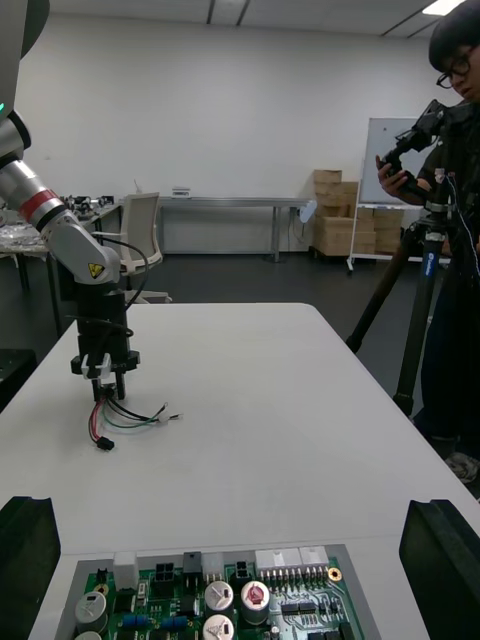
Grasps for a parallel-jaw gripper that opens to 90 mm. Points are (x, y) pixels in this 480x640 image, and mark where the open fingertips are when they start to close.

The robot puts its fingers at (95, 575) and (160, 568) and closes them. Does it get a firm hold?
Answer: Yes

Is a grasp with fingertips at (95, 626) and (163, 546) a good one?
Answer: Yes

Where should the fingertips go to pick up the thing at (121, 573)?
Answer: [[116, 612], [130, 549]]

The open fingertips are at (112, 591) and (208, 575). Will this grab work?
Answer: No

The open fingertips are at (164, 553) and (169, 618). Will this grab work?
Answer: Yes

